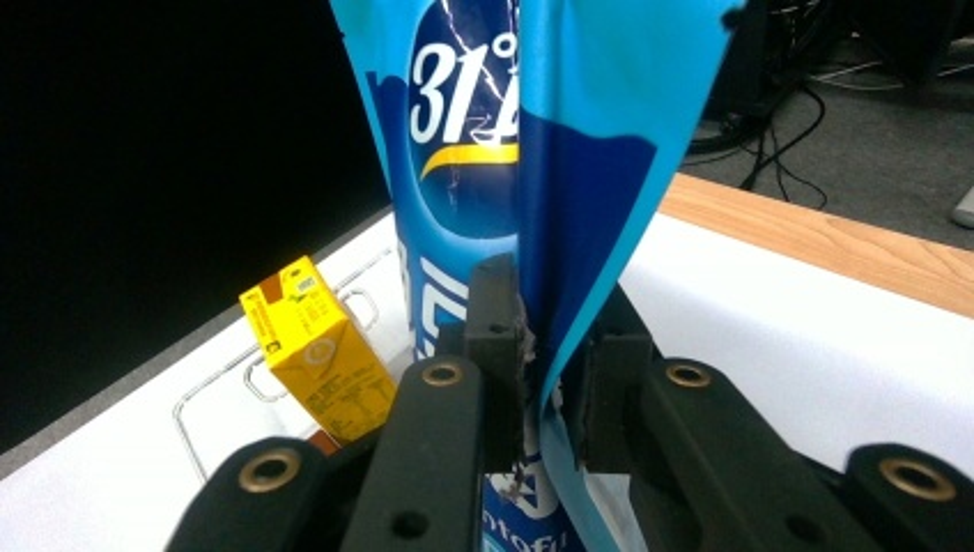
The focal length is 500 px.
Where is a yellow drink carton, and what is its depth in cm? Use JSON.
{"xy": [320, 355], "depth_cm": 22.7}
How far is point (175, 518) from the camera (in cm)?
30.2
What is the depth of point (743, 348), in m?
0.29
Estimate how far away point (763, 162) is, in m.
1.39
